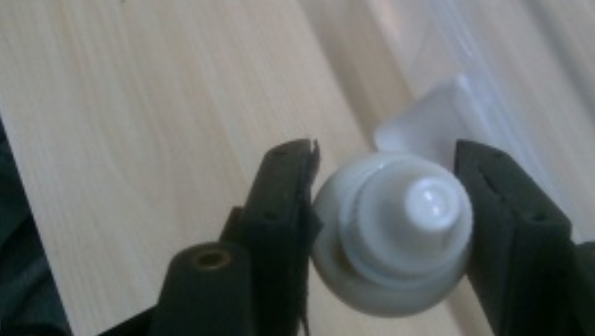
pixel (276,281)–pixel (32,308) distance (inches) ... 13
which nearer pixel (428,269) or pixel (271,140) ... pixel (428,269)
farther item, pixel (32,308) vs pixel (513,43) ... pixel (32,308)
